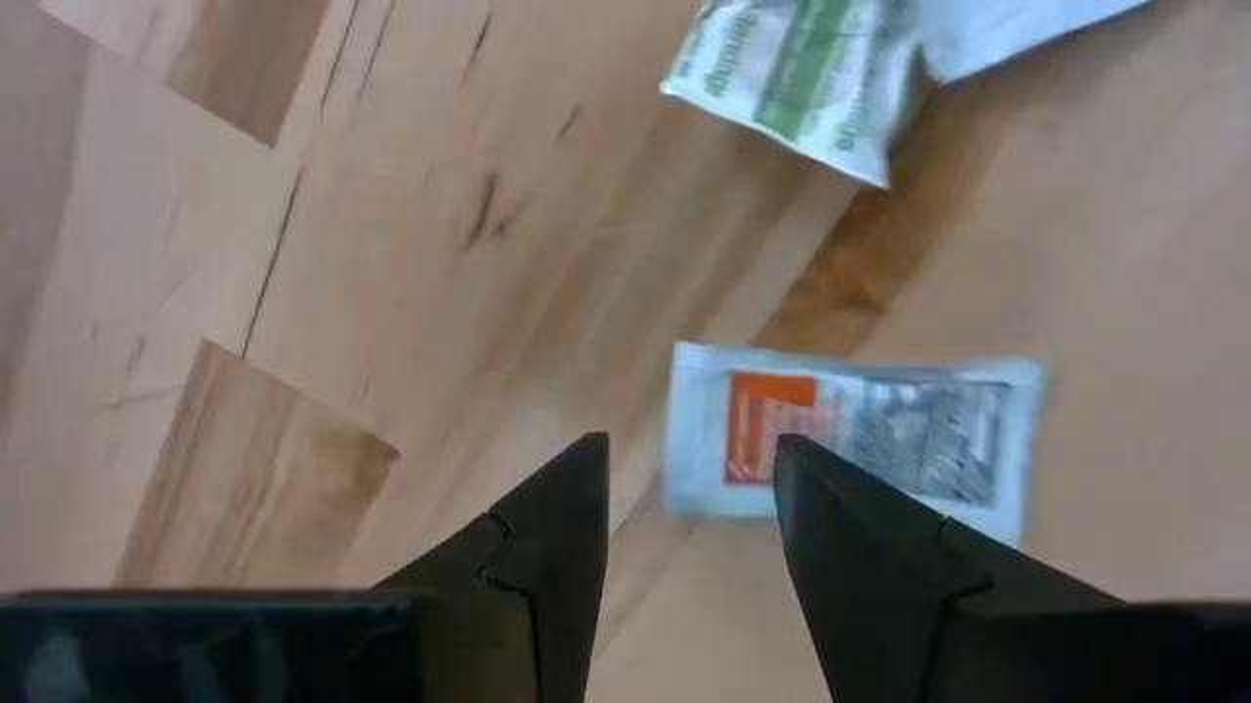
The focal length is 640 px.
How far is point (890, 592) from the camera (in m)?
0.063
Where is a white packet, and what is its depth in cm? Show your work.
Location: (927, 422)
Endpoints: (667, 419), (1029, 453)
Span in the image = sqrt((1029 - 667)^2 + (453 - 419)^2) = 364 px
Real span ≈ 6.7 cm
Distance from the camera = focal length * real span / span in the image = 640 * 6.7 / 364 = 11.8 cm
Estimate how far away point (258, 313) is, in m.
0.117
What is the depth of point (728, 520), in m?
0.124
